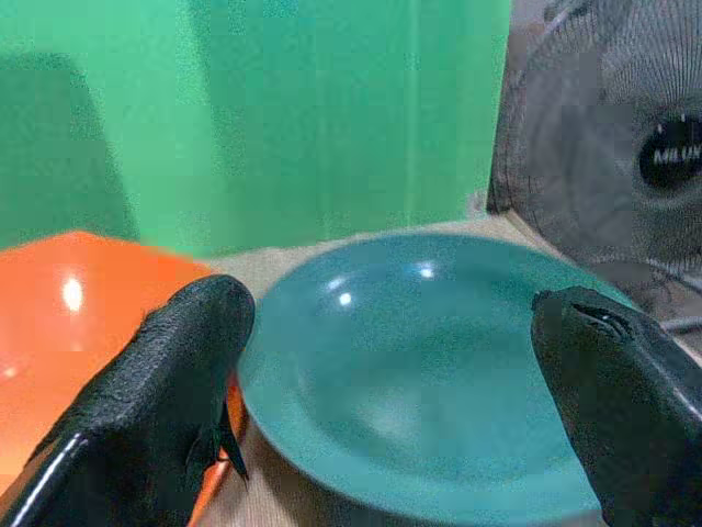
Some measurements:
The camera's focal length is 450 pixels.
Can you tell how far the teal plate at pixel x=422, y=363 is from the camera? Use a full sentence.
The teal plate at pixel x=422, y=363 appears at a camera distance of 25.0 cm.
The spot at x=261, y=107 is how far from the camera? Use a full sentence.
Measured from the camera, the spot at x=261, y=107 is 34.7 cm away.
What is the true 3D distance from the spot at x=496, y=34 to the teal plate at pixel x=422, y=363? Use a full sentence.
The estimated distance from the teal plate at pixel x=422, y=363 to the spot at x=496, y=34 is 27.5 cm.
Pick the nearer of the spot at x=280, y=240 and the spot at x=450, y=271. Use a full sentence.
Comparing the spot at x=280, y=240 with the spot at x=450, y=271, the nearer to the camera is the spot at x=450, y=271.
Range to the spot at x=317, y=448? Use a full sentence.
Measured from the camera, the spot at x=317, y=448 is 19.2 cm away.
If I'm looking through this camera, how far away is the spot at x=496, y=34? Use a full sentence.
The spot at x=496, y=34 has a depth from the camera of 35.7 cm.
